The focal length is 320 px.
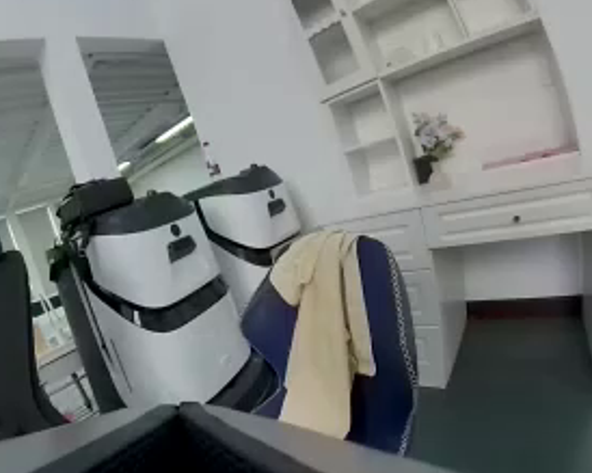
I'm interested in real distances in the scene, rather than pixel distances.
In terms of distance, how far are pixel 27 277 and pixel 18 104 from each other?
2.780m

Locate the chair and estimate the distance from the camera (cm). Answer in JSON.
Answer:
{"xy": [398, 335], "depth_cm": 52.3}

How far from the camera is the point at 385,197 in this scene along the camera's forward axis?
4.772 feet

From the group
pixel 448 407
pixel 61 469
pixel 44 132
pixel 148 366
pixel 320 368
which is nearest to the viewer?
pixel 61 469

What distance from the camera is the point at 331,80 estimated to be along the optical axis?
1.567 meters

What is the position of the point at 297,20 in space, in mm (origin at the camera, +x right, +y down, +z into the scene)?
(60, -1016, 1432)

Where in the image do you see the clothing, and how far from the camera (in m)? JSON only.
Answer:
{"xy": [325, 325], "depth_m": 0.633}

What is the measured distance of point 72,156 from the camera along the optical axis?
5.314 feet

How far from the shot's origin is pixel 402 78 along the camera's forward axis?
1.540 metres

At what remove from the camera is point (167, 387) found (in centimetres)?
104.0

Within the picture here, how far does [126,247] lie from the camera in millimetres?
1009

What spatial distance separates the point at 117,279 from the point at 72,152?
3.737 ft

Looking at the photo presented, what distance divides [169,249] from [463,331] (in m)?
1.460

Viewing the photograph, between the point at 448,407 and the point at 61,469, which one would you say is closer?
the point at 61,469

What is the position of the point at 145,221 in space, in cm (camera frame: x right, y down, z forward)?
(-52.6, -5.7, 107.2)

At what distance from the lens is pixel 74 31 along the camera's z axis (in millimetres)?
1563

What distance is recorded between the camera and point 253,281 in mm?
1566

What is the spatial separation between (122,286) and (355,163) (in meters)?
1.219
